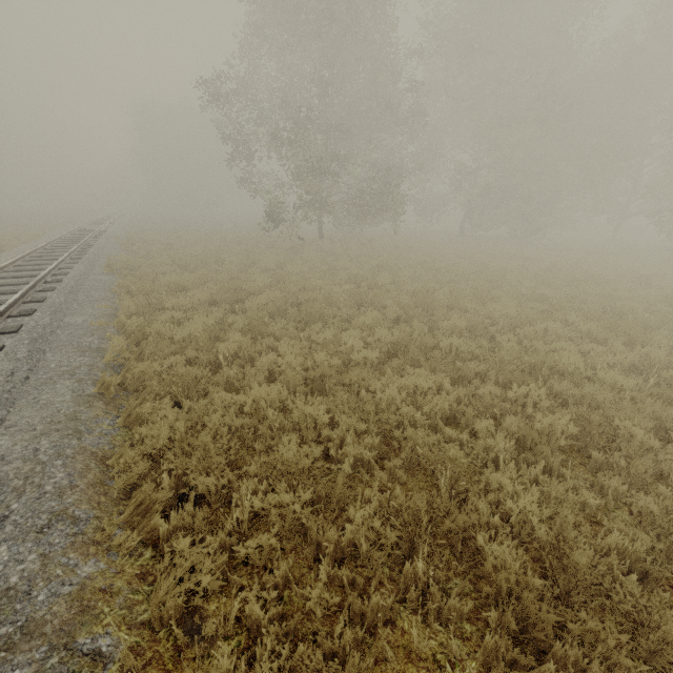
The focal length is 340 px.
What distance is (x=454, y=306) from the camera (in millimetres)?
10609

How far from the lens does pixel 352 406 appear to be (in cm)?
518

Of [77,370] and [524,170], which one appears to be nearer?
[77,370]

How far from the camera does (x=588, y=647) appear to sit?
8.50ft

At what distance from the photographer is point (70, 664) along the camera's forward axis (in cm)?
225

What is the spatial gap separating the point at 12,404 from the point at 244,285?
24.5 feet

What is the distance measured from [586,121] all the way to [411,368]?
96.8ft

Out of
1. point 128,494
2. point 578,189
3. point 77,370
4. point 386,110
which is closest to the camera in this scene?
point 128,494

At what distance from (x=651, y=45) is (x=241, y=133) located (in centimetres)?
2919

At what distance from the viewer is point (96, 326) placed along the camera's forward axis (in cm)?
772

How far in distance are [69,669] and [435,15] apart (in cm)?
3222

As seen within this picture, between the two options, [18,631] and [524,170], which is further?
[524,170]

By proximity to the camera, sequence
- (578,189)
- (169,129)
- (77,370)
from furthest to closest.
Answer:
(169,129) → (578,189) → (77,370)

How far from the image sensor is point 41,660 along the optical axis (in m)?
2.21

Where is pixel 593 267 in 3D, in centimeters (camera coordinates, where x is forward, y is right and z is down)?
(1667, 1274, -341)

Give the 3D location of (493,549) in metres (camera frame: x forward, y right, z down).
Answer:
(2.91, 1.36, 1.84)

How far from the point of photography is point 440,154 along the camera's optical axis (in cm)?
2689

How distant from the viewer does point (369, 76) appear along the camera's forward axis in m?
21.1

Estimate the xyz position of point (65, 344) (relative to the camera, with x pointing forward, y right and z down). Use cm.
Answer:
(670, -539, 16)

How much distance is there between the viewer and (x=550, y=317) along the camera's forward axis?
9281mm

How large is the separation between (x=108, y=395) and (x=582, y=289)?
1562cm

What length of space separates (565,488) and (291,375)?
421 cm
